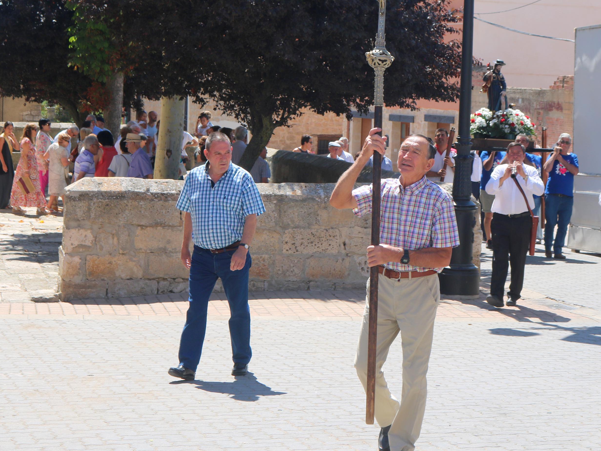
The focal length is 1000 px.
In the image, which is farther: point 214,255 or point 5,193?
point 5,193

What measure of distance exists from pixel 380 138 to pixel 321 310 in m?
5.25

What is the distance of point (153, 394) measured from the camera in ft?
22.2

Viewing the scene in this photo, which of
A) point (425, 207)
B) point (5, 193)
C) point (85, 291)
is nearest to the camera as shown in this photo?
point (425, 207)

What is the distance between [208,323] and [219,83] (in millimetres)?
6301

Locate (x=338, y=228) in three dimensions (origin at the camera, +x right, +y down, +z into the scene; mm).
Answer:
(414, 28, 10992)

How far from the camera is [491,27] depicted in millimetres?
33053

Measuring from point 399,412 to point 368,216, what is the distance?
5329 millimetres

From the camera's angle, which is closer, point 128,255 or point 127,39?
point 128,255

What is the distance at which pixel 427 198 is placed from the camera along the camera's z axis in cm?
529

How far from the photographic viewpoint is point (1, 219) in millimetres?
18682

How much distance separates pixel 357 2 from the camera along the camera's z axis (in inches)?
492

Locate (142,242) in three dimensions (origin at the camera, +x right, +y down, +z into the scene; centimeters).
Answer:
(-164, 18, 1052)

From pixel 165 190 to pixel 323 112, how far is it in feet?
15.8

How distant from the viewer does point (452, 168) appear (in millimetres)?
16833

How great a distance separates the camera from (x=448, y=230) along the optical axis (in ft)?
17.2

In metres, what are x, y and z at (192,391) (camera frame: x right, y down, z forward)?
(-0.73, 1.13, 6.90)

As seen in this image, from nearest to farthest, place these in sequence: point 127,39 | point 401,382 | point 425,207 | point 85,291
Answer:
point 425,207 → point 401,382 → point 85,291 → point 127,39

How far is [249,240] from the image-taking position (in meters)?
7.28

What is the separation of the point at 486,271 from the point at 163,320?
5.85 metres

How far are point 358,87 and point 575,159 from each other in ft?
13.4

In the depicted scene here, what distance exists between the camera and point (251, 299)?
417 inches

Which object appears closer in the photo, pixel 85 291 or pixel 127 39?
pixel 85 291
